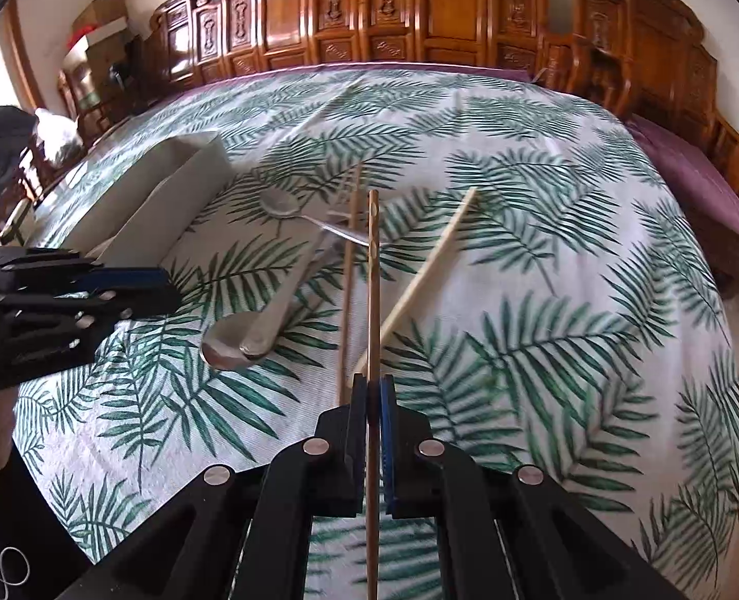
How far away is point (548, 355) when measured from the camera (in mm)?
163

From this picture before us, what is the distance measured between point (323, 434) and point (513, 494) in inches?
2.19

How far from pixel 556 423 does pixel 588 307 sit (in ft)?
0.28

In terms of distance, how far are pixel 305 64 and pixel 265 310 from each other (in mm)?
1364

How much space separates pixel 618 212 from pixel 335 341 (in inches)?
11.33

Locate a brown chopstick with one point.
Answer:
(373, 289)

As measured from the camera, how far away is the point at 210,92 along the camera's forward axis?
60.8 centimetres

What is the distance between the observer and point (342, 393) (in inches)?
6.44

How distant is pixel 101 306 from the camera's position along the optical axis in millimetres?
105

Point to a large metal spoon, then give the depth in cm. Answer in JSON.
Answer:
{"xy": [256, 330], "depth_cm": 18.3}

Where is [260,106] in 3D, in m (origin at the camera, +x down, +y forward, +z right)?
(-0.332, 0.449, -0.187)

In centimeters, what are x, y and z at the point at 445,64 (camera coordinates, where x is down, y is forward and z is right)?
(-85.0, 88.9, 27.0)

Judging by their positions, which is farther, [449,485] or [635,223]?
[635,223]

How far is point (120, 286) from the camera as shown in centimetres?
12.6

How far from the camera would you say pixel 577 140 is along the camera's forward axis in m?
0.32

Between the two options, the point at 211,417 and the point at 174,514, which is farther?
the point at 211,417

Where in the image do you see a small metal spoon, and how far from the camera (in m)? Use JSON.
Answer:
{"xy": [285, 204], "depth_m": 0.256}

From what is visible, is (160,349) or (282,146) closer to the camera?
(160,349)

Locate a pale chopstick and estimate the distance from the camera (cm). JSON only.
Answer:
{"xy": [421, 279], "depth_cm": 19.8}

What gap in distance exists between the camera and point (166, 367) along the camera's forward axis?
18.0cm

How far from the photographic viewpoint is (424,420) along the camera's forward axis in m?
0.10
